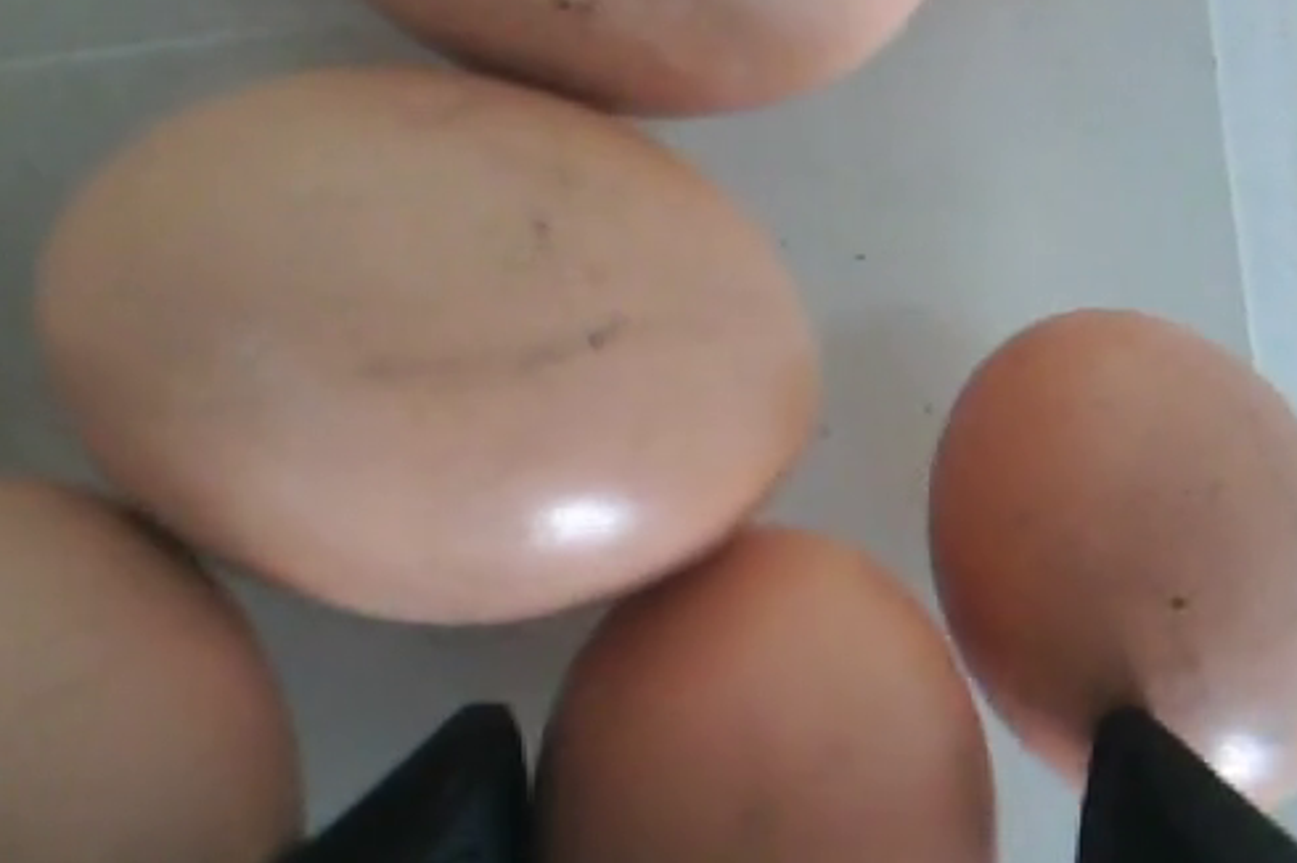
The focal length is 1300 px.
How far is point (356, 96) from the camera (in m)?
0.094
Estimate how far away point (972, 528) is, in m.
0.126
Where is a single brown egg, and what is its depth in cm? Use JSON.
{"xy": [763, 829], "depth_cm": 10.4}
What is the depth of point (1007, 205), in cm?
16.1
